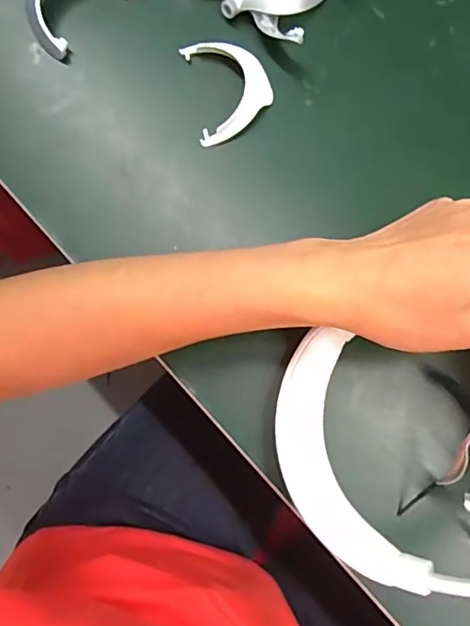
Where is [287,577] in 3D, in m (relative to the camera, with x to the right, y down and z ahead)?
(0.049, 0.242, 0.515)

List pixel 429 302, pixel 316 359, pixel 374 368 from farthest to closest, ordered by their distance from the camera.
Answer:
pixel 374 368, pixel 316 359, pixel 429 302

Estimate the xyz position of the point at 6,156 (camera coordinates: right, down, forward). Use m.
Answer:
(-0.252, -0.173, 0.605)

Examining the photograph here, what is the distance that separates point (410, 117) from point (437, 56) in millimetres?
47

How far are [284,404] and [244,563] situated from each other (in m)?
0.242

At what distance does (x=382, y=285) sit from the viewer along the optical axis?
0.227m

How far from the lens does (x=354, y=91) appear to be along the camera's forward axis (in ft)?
1.120

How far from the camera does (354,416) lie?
0.322 m

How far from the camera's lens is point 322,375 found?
292mm

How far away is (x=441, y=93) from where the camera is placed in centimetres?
33.8

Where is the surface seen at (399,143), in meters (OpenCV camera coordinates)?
(0.105, -0.109, 0.341)

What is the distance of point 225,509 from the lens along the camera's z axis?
0.507m

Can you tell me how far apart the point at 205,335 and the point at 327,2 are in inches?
9.74

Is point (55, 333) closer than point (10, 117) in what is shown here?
Yes

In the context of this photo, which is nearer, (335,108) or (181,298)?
(181,298)

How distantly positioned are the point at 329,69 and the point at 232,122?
3.00 inches

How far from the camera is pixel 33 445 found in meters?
1.092

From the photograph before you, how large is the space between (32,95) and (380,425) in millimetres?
495

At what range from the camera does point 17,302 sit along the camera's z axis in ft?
0.862

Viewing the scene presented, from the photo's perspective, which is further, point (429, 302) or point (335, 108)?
point (335, 108)

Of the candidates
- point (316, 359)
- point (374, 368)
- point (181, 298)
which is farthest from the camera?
point (374, 368)

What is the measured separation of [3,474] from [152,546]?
28.93 inches

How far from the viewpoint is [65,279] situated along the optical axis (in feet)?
0.868
